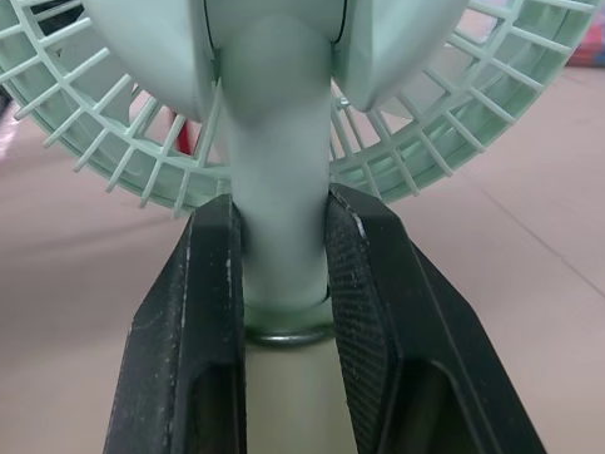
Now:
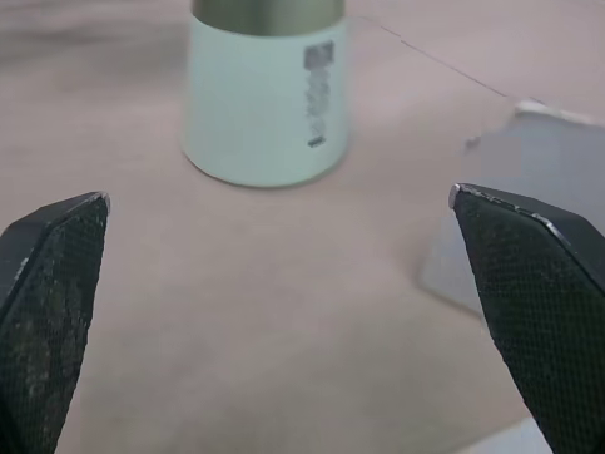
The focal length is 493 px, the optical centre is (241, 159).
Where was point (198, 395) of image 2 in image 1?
out of view
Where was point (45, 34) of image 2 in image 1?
hidden
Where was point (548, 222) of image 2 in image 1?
on the gripper
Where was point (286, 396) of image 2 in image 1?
out of view
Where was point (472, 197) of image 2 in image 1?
on the gripper
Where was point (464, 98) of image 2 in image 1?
out of view
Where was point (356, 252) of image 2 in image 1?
out of view
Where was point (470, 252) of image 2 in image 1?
on the gripper
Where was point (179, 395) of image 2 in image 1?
out of view
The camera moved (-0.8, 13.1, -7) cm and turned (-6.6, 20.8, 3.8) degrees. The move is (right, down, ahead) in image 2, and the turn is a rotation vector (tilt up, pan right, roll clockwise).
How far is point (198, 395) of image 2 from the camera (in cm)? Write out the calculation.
Same point in image 1: out of view, so can't triangulate
Depth by eye ≈ 13.7 cm
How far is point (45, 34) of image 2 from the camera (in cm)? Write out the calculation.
Same point in image 1: hidden, so can't triangulate
Depth by eye ≈ 32.1 cm
